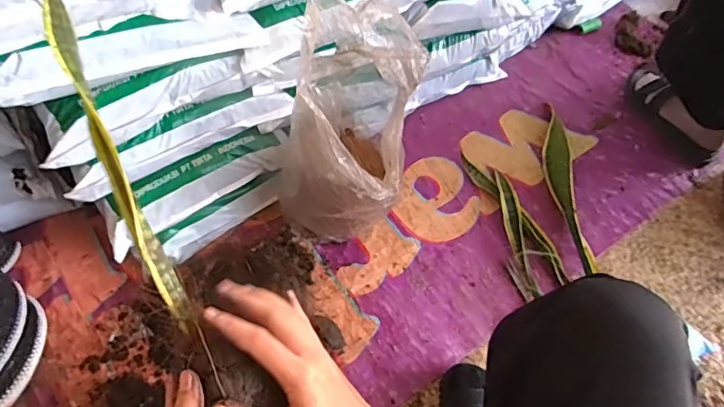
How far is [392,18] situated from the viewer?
0.730 meters

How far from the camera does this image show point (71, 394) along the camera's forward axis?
74.5 centimetres

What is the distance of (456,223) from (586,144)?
327 mm

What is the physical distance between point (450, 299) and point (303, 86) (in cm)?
43.6

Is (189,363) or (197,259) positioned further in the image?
(197,259)

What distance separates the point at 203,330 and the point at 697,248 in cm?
91.7

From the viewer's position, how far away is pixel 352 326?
83.9 centimetres

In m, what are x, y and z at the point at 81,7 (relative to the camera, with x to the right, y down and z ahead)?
(-0.315, -0.220, 0.575)

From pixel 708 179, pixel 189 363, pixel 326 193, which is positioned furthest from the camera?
pixel 708 179

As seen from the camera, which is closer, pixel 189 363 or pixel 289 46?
pixel 189 363

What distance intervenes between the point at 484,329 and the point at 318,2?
56.0 centimetres

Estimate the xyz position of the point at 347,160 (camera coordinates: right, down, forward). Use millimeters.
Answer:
(-20, -58, 700)

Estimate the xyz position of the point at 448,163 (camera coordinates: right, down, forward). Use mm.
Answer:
(170, -78, 1029)

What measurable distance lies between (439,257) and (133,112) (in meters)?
0.545

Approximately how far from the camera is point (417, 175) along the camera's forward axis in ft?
3.356

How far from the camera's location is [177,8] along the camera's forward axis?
662 millimetres

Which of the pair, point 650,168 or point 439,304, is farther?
point 650,168

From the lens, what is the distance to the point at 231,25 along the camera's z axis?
693 mm

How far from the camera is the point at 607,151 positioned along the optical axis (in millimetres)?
1051

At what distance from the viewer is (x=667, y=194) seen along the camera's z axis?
99.9cm

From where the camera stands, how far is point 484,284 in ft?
2.955

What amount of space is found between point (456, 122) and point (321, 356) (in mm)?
823

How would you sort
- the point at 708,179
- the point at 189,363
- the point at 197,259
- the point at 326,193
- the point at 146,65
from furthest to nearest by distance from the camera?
the point at 708,179, the point at 197,259, the point at 326,193, the point at 146,65, the point at 189,363
